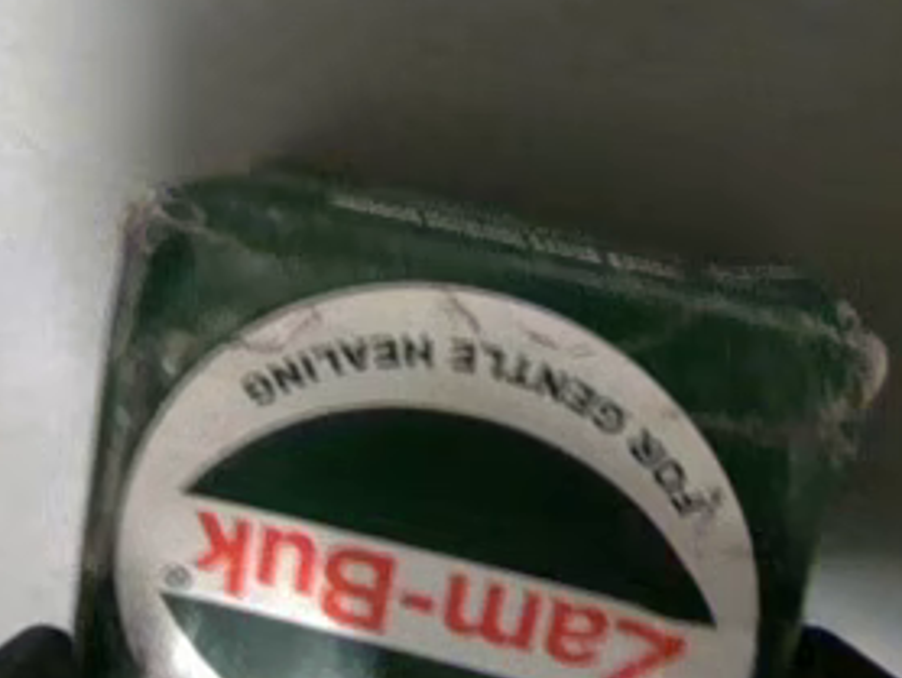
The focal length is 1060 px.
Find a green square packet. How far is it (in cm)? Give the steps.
Pixel: (475, 449)
Edge pixels: (94, 486), (797, 625)
Apparent size = √((797 - 94)² + (625 - 486)²) = 717 px
True size ≈ 6.0 cm
Depth = focal length × true size / apparent size = 1060 × 6.0 / 717 = 8.9 cm
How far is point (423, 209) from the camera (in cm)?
9.6
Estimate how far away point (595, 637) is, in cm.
8.5
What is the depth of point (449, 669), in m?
0.087
